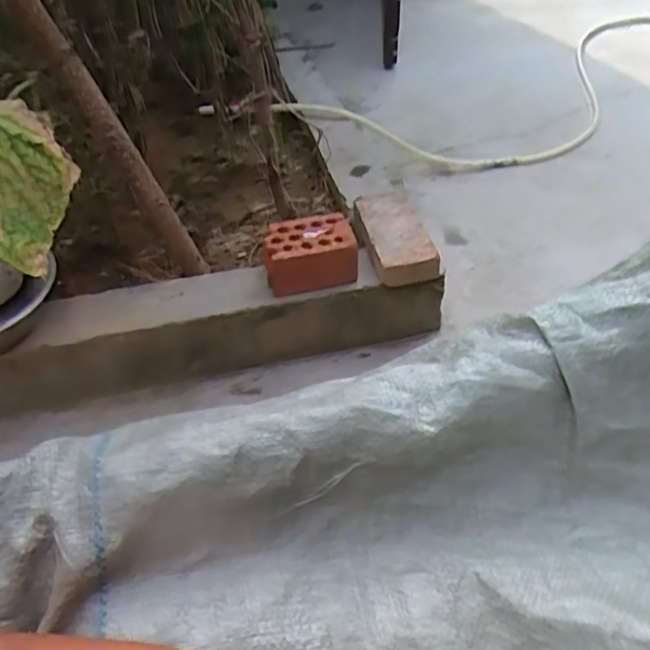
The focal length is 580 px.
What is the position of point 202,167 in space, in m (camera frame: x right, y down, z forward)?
(-0.282, -0.364, 1.345)

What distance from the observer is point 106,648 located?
0.29m

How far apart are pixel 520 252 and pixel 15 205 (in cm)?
106.0

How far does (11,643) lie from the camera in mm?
287

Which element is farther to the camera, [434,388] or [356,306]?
[356,306]

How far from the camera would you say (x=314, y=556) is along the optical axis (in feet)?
1.23

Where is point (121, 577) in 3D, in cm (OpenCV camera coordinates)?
(-12.0, 14.9, 34.2)

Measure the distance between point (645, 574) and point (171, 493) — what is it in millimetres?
305

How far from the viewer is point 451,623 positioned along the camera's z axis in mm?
348

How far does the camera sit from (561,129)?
5.646 feet

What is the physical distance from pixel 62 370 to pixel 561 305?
2.822ft

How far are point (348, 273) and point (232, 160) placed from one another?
24.33 inches

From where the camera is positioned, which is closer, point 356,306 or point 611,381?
point 611,381

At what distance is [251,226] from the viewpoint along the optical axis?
1.22 metres

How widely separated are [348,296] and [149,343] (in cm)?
35.1

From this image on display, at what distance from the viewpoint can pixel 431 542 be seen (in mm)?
387

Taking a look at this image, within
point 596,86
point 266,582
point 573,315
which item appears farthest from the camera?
point 596,86

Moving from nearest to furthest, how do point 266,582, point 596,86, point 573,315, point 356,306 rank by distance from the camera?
1. point 266,582
2. point 573,315
3. point 356,306
4. point 596,86

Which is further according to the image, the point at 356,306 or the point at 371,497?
the point at 356,306

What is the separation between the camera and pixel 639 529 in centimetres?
39.0

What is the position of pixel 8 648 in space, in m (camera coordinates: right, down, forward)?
(-0.156, 0.159, 0.284)

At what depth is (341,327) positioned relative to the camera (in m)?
1.08

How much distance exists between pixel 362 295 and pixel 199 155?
61.5cm
